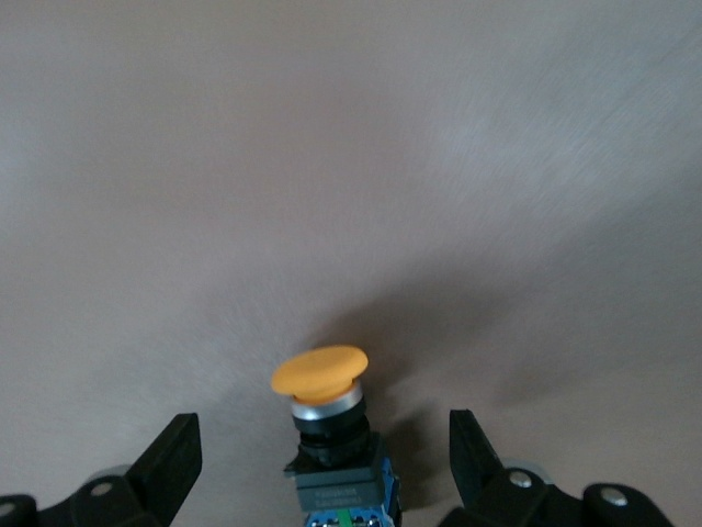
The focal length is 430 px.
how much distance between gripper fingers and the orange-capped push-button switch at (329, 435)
0.6 cm
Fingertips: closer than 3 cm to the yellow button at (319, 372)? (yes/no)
Yes
